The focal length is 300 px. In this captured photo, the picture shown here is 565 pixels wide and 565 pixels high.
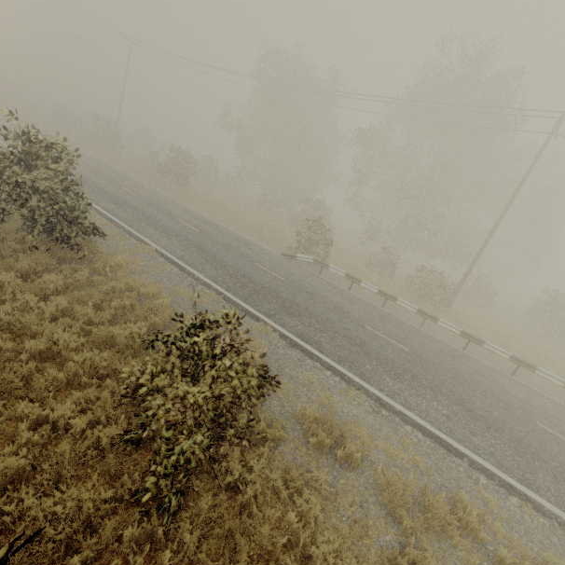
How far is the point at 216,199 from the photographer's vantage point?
27.4 metres

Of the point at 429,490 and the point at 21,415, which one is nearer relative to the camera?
the point at 21,415

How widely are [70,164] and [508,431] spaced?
15240 millimetres

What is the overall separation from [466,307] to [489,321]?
232cm

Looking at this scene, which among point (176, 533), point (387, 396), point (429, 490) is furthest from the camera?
point (387, 396)

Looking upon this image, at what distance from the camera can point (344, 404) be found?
7487 millimetres

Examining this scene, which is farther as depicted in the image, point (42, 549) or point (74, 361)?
point (74, 361)

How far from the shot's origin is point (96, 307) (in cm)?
783

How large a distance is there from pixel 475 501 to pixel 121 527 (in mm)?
6525

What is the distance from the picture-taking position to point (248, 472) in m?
4.98

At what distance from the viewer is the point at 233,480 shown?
15.4ft

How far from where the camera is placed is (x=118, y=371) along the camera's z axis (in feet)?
19.9

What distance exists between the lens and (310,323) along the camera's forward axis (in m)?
10.4

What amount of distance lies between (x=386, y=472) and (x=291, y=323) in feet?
16.7

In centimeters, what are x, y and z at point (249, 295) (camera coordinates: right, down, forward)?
(-121, 45, 1097)

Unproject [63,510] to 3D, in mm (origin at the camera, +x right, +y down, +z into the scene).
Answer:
(-2521, 2627, 3497)

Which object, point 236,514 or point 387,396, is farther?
point 387,396

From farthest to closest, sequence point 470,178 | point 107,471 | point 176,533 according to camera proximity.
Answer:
point 470,178, point 107,471, point 176,533

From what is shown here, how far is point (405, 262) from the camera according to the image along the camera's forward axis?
31.3m

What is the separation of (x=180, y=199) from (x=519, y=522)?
23.8 metres

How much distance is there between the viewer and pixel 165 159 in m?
26.4

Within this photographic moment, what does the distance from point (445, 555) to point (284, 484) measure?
110 inches

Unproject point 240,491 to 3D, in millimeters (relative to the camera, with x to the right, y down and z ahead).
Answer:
(-671, 3322, 4800)
